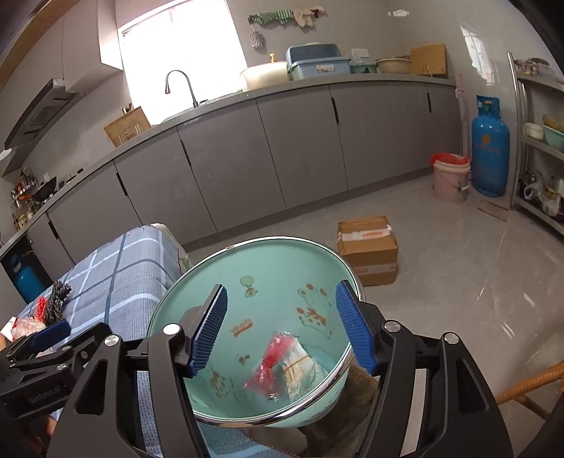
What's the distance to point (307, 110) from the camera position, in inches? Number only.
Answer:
39.9
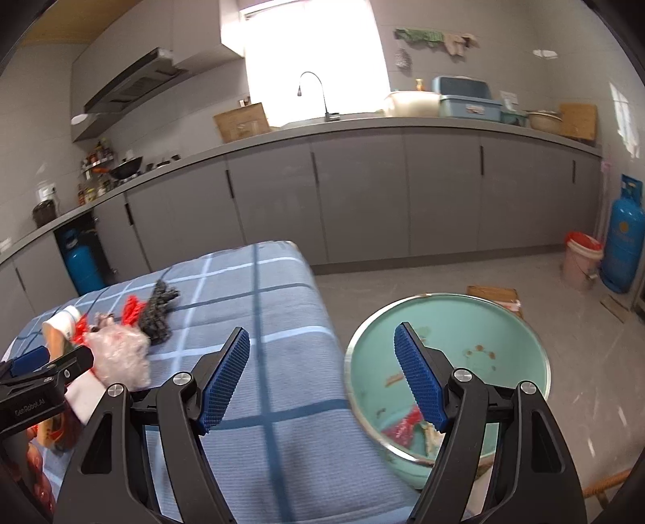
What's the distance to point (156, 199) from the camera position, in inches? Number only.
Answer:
47.7
